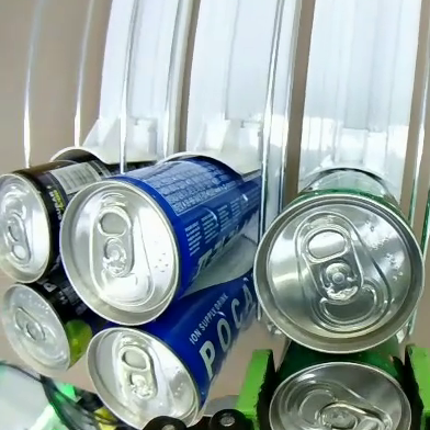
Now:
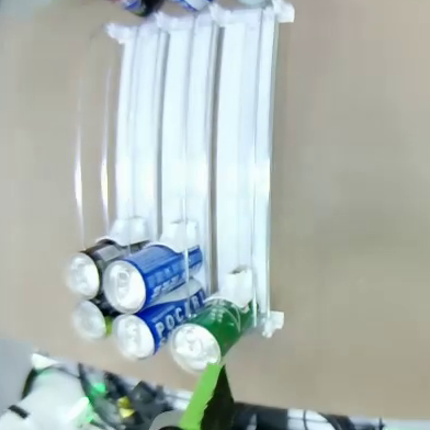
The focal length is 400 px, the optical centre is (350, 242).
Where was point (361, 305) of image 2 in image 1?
out of view
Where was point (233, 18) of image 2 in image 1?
out of view
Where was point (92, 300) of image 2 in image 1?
[37, 283]
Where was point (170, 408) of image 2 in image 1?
hidden
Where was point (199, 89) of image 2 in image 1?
out of view
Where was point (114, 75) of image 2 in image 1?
out of view
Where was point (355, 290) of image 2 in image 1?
out of view
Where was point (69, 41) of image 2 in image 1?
out of view
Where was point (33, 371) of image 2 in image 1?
out of view
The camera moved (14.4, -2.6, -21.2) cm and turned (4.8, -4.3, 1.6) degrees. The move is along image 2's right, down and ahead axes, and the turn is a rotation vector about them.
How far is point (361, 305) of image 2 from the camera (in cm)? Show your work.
Same point in image 1: out of view, so can't triangulate
Estimated depth ≈ 46.7 cm
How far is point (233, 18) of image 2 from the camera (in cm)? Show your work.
Same point in image 1: out of view, so can't triangulate
Estimated depth ≈ 40.4 cm
